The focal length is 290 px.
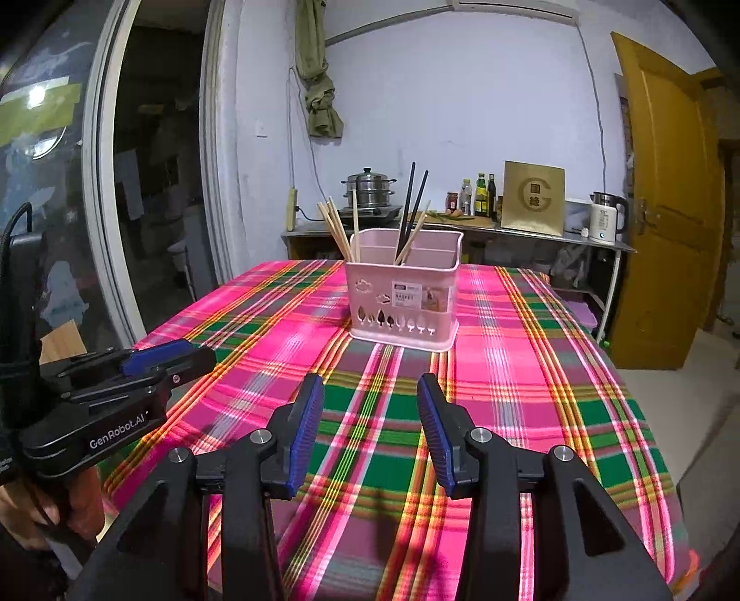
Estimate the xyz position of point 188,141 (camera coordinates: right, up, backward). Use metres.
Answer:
(-1.821, 1.711, -2.080)

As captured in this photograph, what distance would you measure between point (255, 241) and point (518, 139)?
1536 mm

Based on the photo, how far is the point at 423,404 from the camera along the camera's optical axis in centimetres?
10.3

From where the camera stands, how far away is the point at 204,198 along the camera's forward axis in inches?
47.69

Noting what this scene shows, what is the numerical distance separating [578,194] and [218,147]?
1920mm

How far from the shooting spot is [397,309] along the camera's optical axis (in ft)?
1.170

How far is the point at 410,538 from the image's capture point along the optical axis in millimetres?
146

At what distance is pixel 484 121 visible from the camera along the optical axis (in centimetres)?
126.2

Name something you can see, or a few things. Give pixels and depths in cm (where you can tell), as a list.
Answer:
- gold box [531,197]: 99.9 cm
- pink plastic utensil basket [403,298]: 34.6 cm
- metal counter [570,239]: 99.4 cm
- plaid tablecloth [508,370]: 30.3 cm
- steamer pot [370,187]: 136.9 cm
- white kettle [606,217]

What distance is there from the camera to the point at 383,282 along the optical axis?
34.8 centimetres

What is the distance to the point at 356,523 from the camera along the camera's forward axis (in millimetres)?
160

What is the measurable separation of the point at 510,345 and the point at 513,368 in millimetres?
51

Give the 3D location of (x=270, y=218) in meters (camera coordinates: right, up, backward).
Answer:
(-0.499, 0.467, -1.345)

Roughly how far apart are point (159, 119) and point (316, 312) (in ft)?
10.063

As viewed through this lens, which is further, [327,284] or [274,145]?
[274,145]

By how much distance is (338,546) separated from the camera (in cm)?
14.3

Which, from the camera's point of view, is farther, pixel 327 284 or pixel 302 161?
pixel 302 161

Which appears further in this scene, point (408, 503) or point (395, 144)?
point (395, 144)
